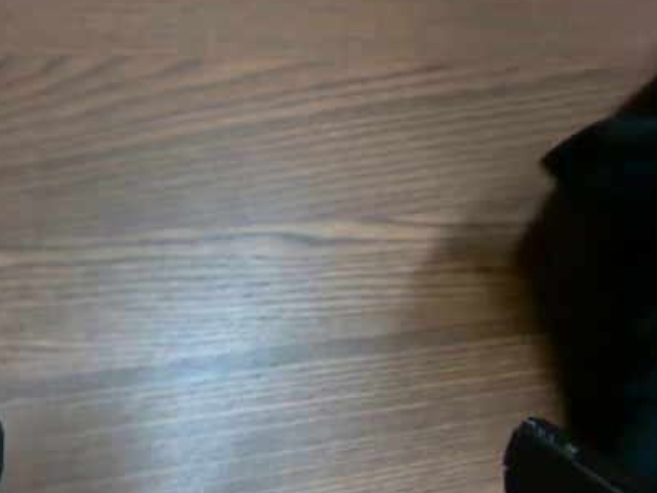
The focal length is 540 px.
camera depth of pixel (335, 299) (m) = 0.315
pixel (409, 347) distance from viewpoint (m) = 0.321
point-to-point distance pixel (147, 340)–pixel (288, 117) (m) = 0.170
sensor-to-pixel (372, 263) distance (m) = 0.332
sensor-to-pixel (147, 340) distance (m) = 0.268
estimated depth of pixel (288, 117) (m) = 0.348
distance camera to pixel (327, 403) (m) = 0.292
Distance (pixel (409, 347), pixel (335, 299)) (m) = 0.052
